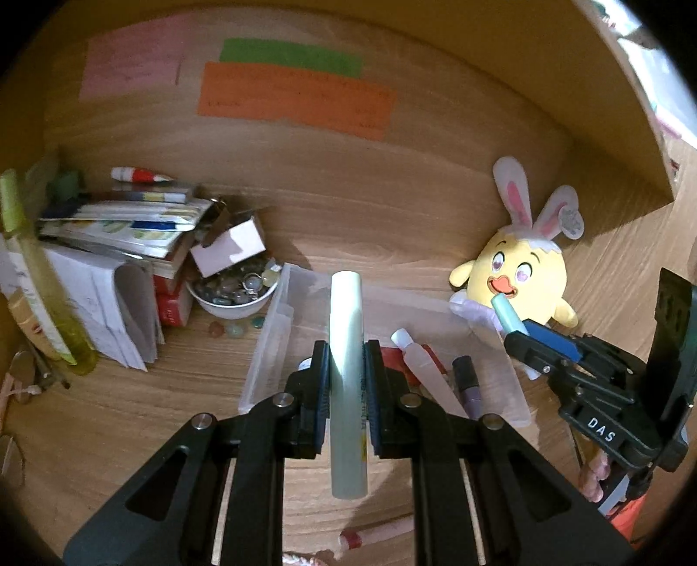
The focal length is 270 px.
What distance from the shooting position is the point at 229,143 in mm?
239

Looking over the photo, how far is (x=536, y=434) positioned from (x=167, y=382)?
450 mm

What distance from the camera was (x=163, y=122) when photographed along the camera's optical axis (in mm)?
198

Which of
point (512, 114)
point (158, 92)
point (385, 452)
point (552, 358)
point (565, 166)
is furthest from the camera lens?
point (565, 166)

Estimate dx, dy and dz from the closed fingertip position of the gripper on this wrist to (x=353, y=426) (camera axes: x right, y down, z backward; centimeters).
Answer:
(0.2, 2.2, 3.7)

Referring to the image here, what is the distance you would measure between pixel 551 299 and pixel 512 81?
0.283 meters

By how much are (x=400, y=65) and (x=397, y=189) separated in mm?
156

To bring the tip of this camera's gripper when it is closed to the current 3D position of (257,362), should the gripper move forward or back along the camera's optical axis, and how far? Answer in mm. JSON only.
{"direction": "forward", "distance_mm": 50}

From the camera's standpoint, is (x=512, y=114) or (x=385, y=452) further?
(x=512, y=114)

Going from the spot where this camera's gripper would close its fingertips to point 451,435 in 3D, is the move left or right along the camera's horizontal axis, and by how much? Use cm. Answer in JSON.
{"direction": "right", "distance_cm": 2.7}

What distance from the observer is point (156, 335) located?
22.6 centimetres

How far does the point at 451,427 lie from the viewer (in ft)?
0.202

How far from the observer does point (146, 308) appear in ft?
0.646

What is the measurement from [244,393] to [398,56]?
0.341m

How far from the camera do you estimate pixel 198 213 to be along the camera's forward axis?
20.5 cm

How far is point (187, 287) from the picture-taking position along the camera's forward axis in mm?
245

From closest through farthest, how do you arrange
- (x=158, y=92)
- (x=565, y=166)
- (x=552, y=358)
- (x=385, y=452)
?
(x=385, y=452) < (x=552, y=358) < (x=158, y=92) < (x=565, y=166)

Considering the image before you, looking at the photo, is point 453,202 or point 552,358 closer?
point 552,358

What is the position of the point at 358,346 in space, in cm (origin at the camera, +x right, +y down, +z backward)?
(0.4, 2.8, -11.2)

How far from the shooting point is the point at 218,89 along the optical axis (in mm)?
196

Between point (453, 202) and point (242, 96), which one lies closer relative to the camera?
point (242, 96)

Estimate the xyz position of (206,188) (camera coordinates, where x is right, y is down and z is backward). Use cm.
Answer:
(-16.3, -10.6, -26.3)

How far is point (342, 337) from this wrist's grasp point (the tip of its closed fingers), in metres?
0.021

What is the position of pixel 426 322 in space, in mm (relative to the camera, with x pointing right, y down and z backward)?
(97, 51, -323)

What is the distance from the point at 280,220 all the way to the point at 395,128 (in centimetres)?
17.5

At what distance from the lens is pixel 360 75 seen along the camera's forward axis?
0.218 meters

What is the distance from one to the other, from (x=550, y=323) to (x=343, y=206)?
0.363m
